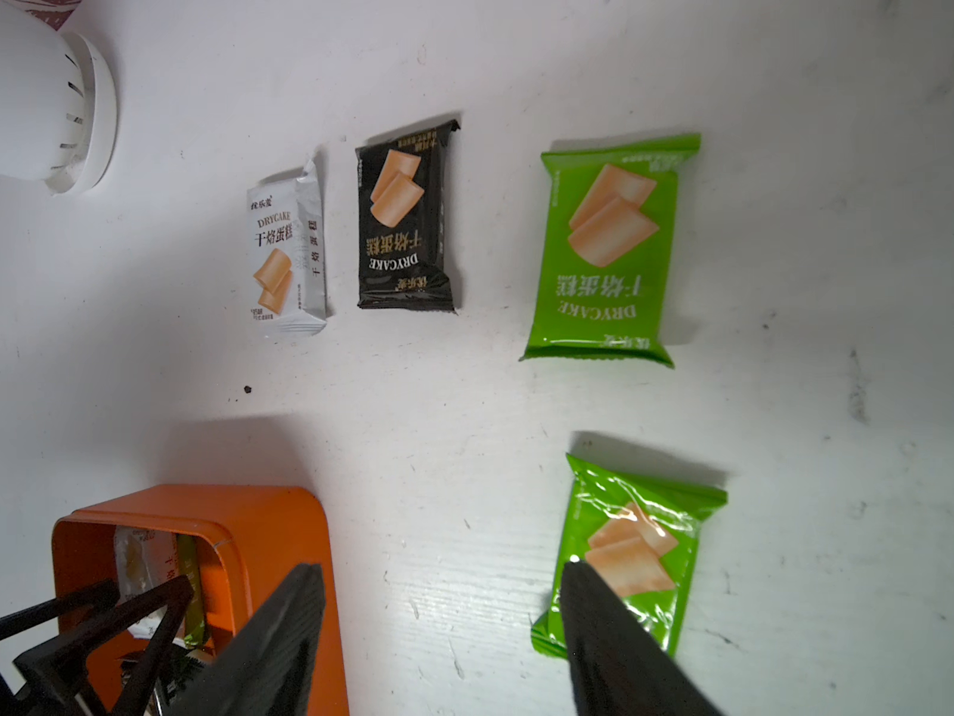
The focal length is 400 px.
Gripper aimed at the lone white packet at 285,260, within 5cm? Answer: no
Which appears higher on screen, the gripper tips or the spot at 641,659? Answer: the gripper tips
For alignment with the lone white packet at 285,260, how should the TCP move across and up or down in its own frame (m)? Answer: 0.084m left; 0.033m up
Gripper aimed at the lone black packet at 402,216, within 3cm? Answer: no
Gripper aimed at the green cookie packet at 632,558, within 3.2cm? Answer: no
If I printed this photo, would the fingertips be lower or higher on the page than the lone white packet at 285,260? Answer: lower
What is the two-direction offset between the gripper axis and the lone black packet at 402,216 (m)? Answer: 0.017m left; 0.058m up
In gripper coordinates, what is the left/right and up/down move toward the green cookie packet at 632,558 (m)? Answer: 0.070m right; 0.038m down
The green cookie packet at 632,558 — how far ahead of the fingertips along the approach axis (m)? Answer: ~0.037m
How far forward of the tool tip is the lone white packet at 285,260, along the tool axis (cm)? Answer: ~15.4cm
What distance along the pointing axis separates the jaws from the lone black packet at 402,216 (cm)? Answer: ~12.8cm
